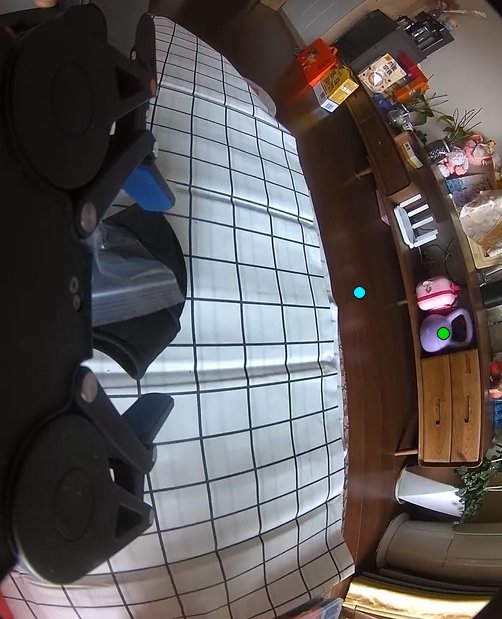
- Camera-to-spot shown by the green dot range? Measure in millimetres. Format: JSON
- {"value_mm": 1033}
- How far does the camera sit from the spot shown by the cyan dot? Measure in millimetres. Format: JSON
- {"value_mm": 1214}
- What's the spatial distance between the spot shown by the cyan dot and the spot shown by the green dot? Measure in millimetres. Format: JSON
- {"value_mm": 443}
